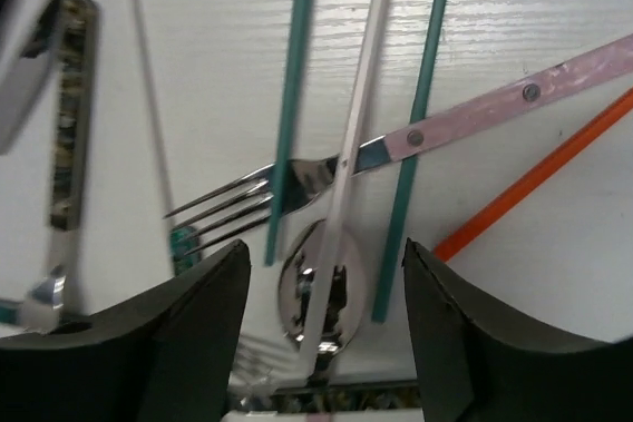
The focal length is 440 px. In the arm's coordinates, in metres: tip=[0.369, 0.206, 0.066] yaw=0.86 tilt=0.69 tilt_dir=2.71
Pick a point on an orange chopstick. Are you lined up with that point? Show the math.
Orange chopstick: pixel (476, 225)
Where the gripper would land if it went straight down: (356, 213)
Offset right in the picture ≈ 0.053 m
Offset up in the picture ≈ 0.000 m
Picture right, in the arm's axes = (cos(yaw), sin(yaw)) = (cos(0.86), sin(0.86)) = (0.652, 0.758)
Picture up, in the arm's axes = (-sin(yaw), cos(yaw)) = (-0.758, 0.652)
Move = offset right * picture right + offset up * picture up = 0.053 * (0.652, 0.758) + 0.000 * (-0.758, 0.652) = (0.035, 0.040) m
New position = tip + move = (0.369, 0.206) + (0.035, 0.040) = (0.404, 0.246) m
Distance to move = sqrt(0.035^2 + 0.040^2) = 0.053 m
Lined up (within 0.02 m)? 0.053 >= 0.02, so no
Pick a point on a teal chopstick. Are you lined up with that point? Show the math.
Teal chopstick: pixel (387, 270)
Where the gripper would land if it went straight down: (356, 213)
Offset right in the picture ≈ 0.015 m
Offset up in the picture ≈ -0.025 m
Picture right, in the arm's axes = (cos(yaw), sin(yaw)) = (cos(0.86), sin(0.86)) = (0.652, 0.758)
Picture up, in the arm's axes = (-sin(yaw), cos(yaw)) = (-0.758, 0.652)
Move = offset right * picture right + offset up * picture up = 0.015 * (0.652, 0.758) + (-0.025) * (-0.758, 0.652) = (0.029, -0.005) m
New position = tip + move = (0.369, 0.206) + (0.029, -0.005) = (0.398, 0.201) m
Distance to move = sqrt(0.029^2 + (-0.005)^2) = 0.029 m
Lined up (within 0.02 m)? 0.029 >= 0.02, so no
